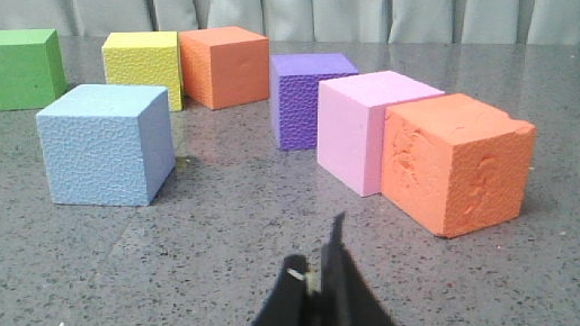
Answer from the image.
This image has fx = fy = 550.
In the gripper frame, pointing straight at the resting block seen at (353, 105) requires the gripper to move down.
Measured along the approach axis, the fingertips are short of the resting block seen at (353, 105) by 9.1 inches.
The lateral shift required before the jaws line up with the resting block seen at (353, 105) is 0.9 inches to the right.
